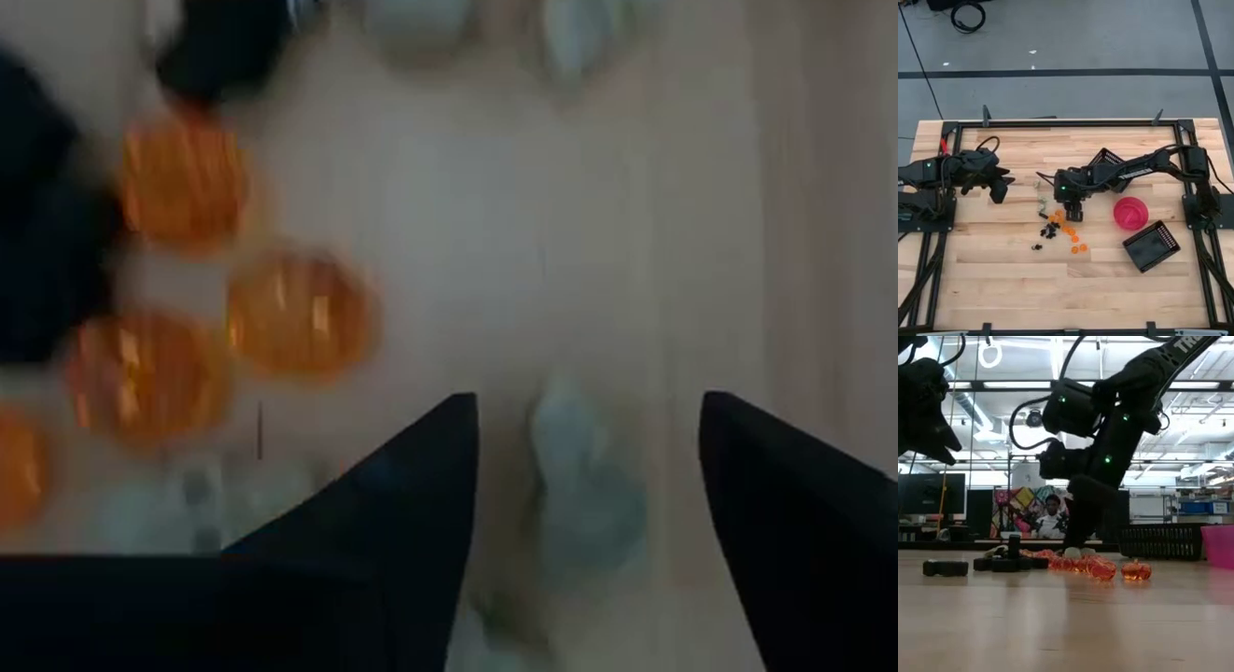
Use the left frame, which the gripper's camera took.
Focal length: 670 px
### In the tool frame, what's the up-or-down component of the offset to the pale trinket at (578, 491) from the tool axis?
Down by 1.7 cm.

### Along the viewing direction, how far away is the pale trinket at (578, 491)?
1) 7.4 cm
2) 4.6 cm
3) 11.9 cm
3)

